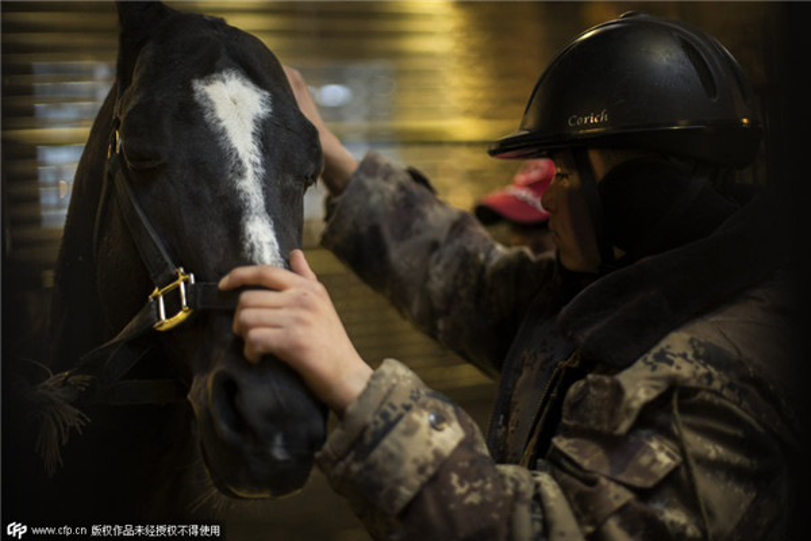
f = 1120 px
> I'm about to grab the brass buckle. How wide is it? In mm, please. Just the number.
42
> Looking at this picture, how long is the rope tassel? In mm, please. Just the number.
111
> How big is the brass buckle along its longest side? In mm, please. Just the number.
64
